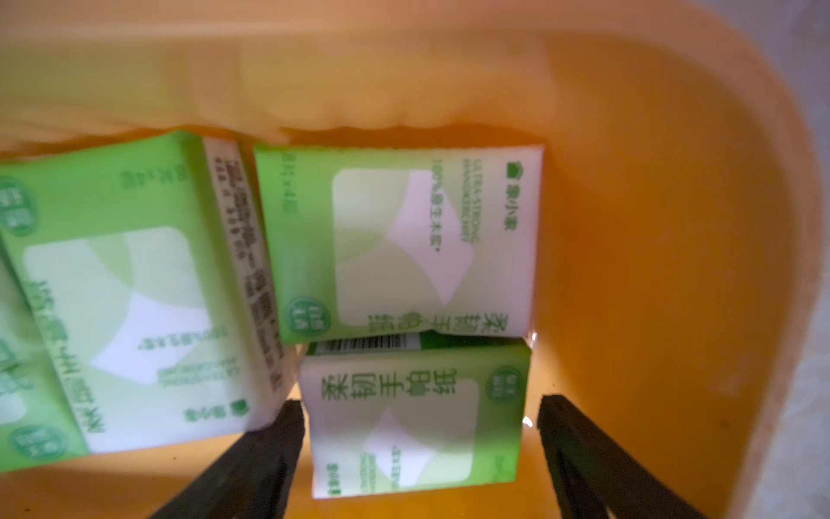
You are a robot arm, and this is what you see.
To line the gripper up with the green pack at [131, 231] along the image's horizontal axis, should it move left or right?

left

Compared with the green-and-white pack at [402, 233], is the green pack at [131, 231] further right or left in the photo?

left

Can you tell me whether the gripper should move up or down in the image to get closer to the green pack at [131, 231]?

up

